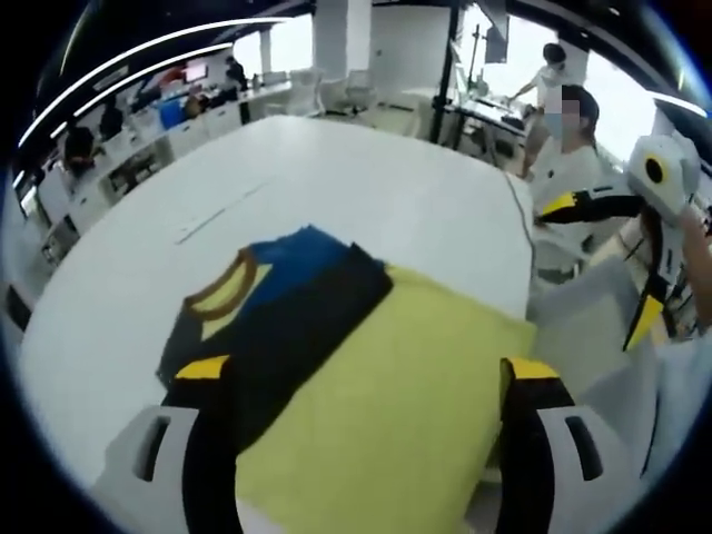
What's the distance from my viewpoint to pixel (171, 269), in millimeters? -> Around 312 mm.
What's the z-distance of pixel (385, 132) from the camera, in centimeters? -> Looks like 75.4 cm.
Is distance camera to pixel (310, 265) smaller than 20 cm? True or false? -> False.
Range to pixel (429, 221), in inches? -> Roughly 16.1 in from the viewpoint.
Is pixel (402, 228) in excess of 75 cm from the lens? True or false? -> False.
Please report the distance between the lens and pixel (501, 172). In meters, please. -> About 0.602 m from the camera.
